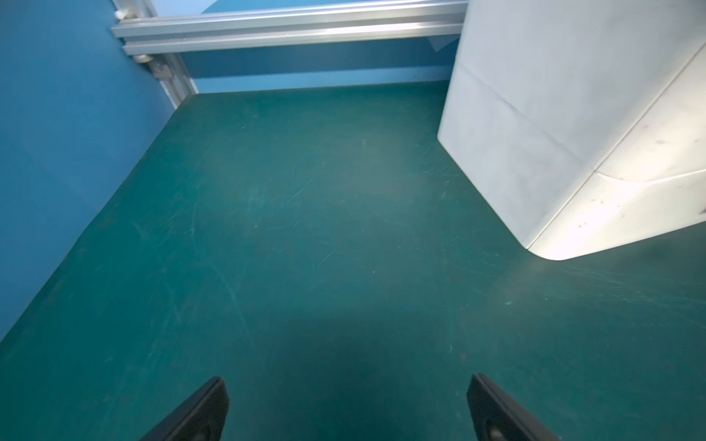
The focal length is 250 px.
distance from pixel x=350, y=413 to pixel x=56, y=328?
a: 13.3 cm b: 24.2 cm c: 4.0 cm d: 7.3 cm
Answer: b: 24.2 cm
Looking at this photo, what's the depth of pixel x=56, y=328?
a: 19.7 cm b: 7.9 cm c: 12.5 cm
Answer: a: 19.7 cm
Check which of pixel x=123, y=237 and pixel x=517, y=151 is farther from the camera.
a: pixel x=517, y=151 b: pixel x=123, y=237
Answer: b: pixel x=123, y=237
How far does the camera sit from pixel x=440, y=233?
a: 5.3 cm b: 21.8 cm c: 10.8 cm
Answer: b: 21.8 cm
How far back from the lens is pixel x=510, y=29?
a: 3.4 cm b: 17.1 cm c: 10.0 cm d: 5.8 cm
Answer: b: 17.1 cm
